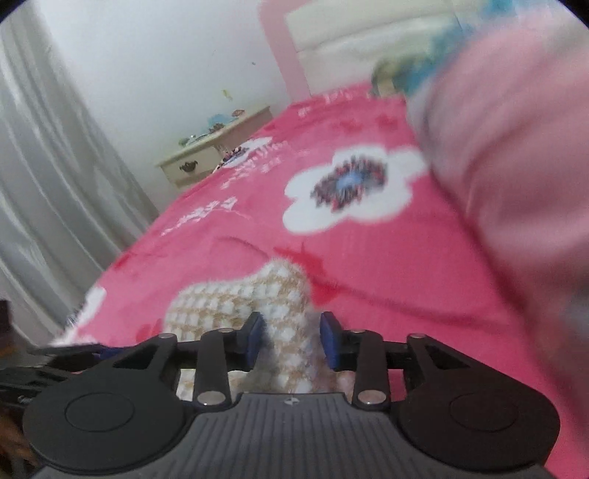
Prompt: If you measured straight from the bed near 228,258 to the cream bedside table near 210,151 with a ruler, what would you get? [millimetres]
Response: 906 mm

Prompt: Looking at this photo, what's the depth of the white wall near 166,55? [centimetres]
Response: 107.8 cm

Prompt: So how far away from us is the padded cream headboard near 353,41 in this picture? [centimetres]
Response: 76.1 cm

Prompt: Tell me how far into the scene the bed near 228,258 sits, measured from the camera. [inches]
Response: 13.0 in

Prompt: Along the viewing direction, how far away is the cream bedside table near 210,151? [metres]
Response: 1.078 m

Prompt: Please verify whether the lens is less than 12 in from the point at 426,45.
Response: nope

